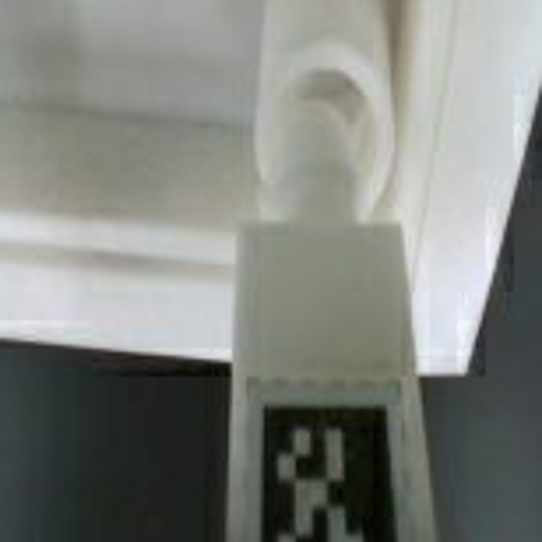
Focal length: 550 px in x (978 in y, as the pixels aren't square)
Is the gap between the camera and the spot at pixel (x=33, y=522) smaller than 100 mm?
No.

how much further back is the spot at pixel (x=473, y=311) compared to the spot at pixel (x=434, y=12)
(in millimeters)
Approximately 37 mm.

What's the camera depth reading for the spot at pixel (x=508, y=483)? (in millimeters)
242 mm.

